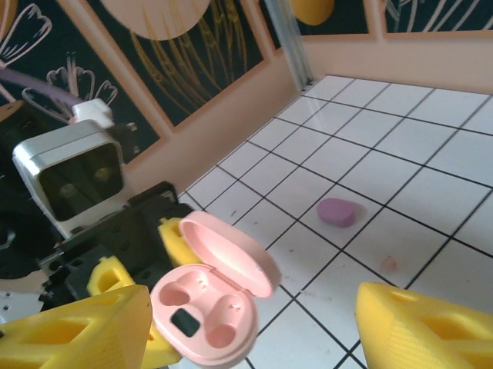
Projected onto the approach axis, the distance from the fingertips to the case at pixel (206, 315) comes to 32 mm.
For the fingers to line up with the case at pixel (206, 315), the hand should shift 21 mm to the left.
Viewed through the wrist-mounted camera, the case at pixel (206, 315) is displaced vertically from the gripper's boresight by 45 mm down.
